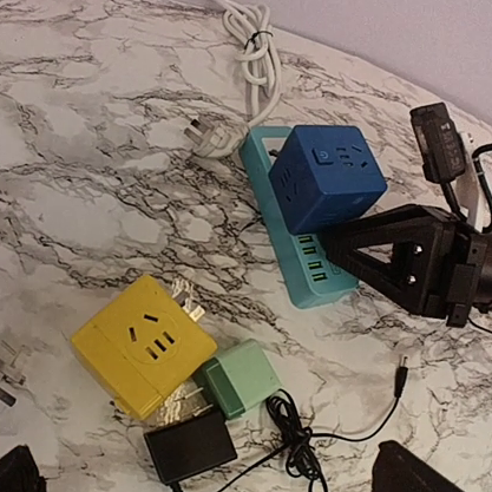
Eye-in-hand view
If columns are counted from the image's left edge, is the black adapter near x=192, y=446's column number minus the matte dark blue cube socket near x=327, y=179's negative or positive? negative
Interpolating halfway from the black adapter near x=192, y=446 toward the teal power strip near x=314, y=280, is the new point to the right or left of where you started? right
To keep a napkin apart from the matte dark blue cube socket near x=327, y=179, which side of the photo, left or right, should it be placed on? left
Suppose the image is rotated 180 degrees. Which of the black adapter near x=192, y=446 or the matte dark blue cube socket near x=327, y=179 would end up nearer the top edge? the black adapter
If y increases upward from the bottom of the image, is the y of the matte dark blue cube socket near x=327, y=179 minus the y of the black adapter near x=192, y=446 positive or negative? positive
